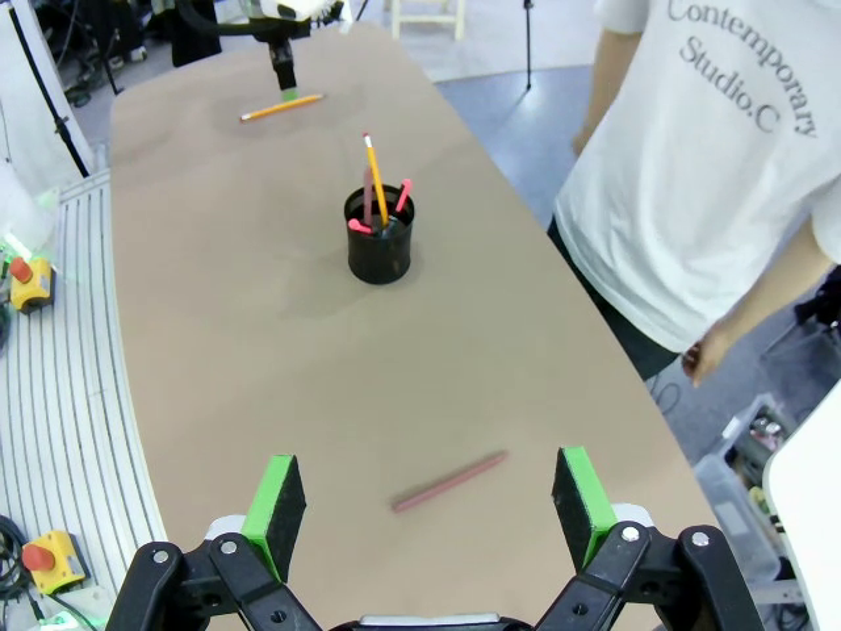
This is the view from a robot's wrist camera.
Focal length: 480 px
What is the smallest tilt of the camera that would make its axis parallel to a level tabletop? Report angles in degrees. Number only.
61
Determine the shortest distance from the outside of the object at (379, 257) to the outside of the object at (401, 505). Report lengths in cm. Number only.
24.1
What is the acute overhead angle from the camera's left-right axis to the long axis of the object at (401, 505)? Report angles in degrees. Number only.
26
